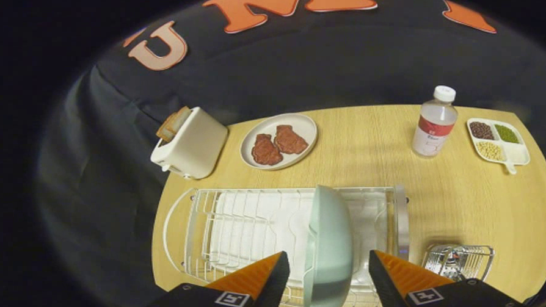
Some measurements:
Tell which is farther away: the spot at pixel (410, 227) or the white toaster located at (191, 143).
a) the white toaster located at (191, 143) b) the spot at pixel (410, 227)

a) the white toaster located at (191, 143)

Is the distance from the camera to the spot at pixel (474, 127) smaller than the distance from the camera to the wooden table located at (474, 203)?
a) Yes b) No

b) No

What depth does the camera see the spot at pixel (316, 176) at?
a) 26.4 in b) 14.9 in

b) 14.9 in

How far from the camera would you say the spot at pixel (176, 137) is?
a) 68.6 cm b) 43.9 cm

b) 43.9 cm

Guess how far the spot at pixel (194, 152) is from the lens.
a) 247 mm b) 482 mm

b) 482 mm

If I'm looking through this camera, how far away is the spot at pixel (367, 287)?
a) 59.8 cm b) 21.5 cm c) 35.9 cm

b) 21.5 cm

